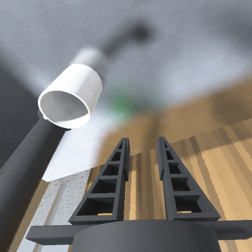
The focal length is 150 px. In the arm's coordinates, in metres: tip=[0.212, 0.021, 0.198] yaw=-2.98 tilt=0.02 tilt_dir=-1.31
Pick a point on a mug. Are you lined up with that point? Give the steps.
Mug: pixel (68, 104)
Spot straight below the gripper: (141, 62)
Error right in the image ≈ -0.160 m
Error up in the image ≈ -0.070 m
Image right, in the arm's axes = (cos(yaw), sin(yaw)) = (cos(-2.98), sin(-2.98)) = (-0.987, -0.161)
Image up, in the arm's axes = (-sin(yaw), cos(yaw)) = (0.161, -0.987)
Move = error right × image right + error up × image up = -0.160 × (-0.987, -0.161) + (-0.070) × (0.161, -0.987) = (0.147, 0.095) m
Target = tip + move = (0.212, 0.021) + (0.147, 0.095) = (0.359, 0.116) m
Distance to move = √(0.147² + 0.095²) = 0.175 m
Lined up (within 0.02 m)? 0.175 ≥ 0.02, so no
